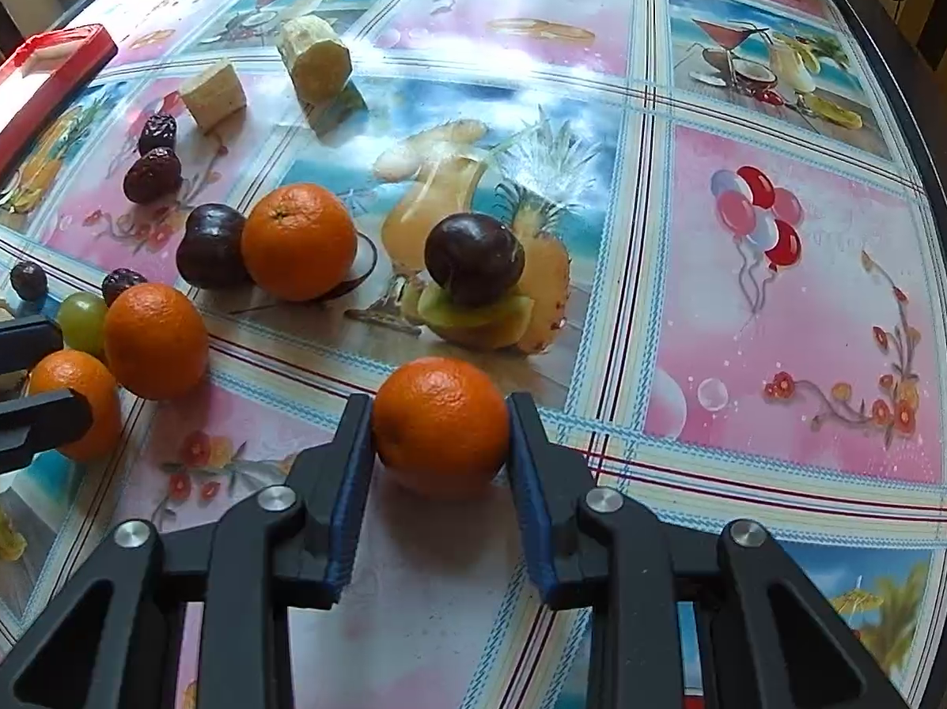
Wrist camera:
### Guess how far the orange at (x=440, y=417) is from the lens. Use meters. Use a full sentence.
The orange at (x=440, y=417) lies at roughly 0.099 meters from the camera.

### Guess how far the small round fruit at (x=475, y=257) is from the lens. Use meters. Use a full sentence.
The small round fruit at (x=475, y=257) lies at roughly 0.130 meters from the camera.

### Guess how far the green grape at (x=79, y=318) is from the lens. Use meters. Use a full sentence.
The green grape at (x=79, y=318) lies at roughly 0.145 meters from the camera.

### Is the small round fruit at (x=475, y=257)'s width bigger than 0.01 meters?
Yes.

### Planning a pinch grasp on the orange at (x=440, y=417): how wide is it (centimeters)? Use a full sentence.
The real width of the orange at (x=440, y=417) is roughly 3.1 centimeters.

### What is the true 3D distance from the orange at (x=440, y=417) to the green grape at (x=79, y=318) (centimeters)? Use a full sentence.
The vector from the orange at (x=440, y=417) to the green grape at (x=79, y=318) has a length of 14.2 centimeters.

